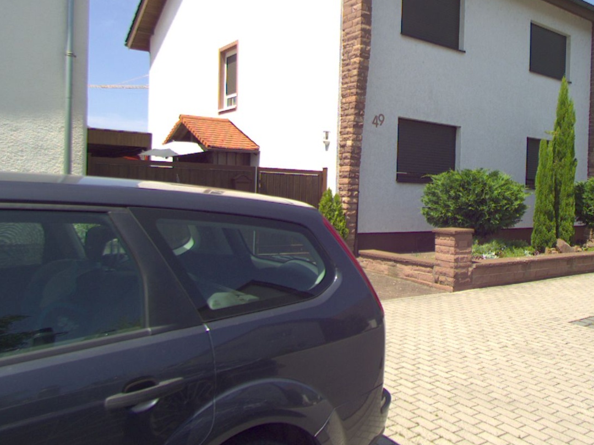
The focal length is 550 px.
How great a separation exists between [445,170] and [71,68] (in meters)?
6.50

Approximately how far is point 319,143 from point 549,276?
4985 millimetres

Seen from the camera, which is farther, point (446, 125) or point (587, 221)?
point (587, 221)

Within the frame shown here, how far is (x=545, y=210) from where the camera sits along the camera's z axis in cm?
1139

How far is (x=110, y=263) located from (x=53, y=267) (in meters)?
0.25

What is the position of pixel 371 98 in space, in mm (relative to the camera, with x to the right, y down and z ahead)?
(1504, -2393, 10740)

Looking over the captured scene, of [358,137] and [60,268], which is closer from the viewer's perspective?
[60,268]

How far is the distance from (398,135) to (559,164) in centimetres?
391

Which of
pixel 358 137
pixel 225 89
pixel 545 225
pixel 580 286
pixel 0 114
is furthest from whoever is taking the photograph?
pixel 225 89

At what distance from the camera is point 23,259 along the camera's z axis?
2962 mm

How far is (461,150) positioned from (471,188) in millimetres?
3100

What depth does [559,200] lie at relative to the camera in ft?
38.6

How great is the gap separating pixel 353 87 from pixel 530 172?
6.50 metres

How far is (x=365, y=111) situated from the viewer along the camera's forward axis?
10.7 meters

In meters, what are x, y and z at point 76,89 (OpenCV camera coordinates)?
(-3.06, -1.82, 8.13)

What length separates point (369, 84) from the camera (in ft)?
35.0

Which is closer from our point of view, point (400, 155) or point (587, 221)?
point (400, 155)

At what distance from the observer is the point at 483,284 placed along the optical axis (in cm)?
829

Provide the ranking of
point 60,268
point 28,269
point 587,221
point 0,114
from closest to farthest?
point 60,268, point 28,269, point 0,114, point 587,221

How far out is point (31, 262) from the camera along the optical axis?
295cm

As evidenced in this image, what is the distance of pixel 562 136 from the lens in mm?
11654

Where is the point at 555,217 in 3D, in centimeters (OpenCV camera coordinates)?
(571, -10, 1143)

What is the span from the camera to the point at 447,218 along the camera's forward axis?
9866mm
